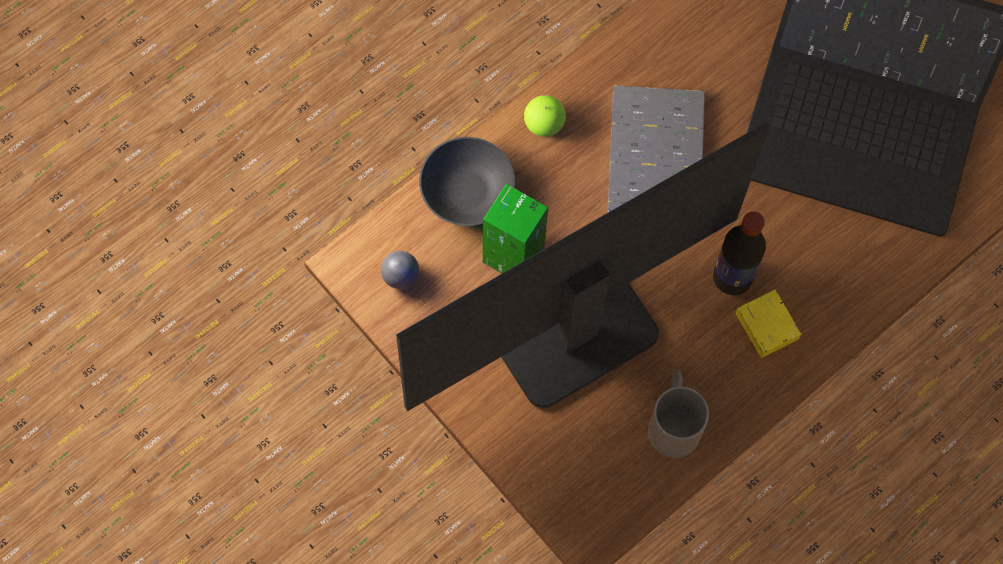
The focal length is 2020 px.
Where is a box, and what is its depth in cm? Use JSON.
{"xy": [768, 323], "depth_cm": 295.4}
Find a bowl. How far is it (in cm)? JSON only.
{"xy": [464, 179], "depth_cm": 304.5}
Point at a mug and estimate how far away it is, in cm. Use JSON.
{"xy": [678, 420], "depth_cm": 293.0}
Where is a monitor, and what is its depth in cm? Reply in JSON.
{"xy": [571, 287], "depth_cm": 270.1}
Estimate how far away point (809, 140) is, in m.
3.066
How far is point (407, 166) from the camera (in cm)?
394.0
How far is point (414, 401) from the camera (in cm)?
281.9
